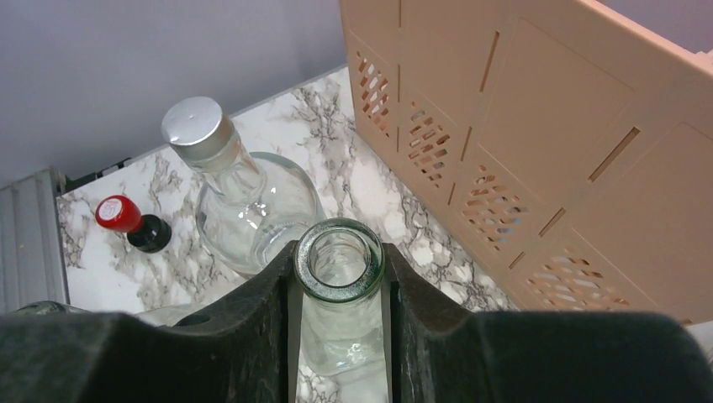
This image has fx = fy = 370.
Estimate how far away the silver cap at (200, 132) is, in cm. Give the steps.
Physical size ~ 3.4 cm
Endpoints: (175, 105), (219, 152)
Apparent size = sqrt((219 - 175)**2 + (152 - 105)**2) = 64 px
Distance from the camera = focal length * physical size / apparent size = 370 * 3.4 / 64 = 19.7 cm
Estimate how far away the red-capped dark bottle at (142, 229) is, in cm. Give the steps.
Physical size ~ 7.9 cm
Endpoints: (100, 203), (166, 244)
Apparent size = sqrt((166 - 100)**2 + (244 - 203)**2) = 78 px
Distance from the camera = focal length * physical size / apparent size = 370 * 7.9 / 78 = 37.5 cm
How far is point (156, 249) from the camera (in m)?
0.41
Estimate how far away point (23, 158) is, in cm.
44.8
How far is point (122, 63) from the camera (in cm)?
41.3
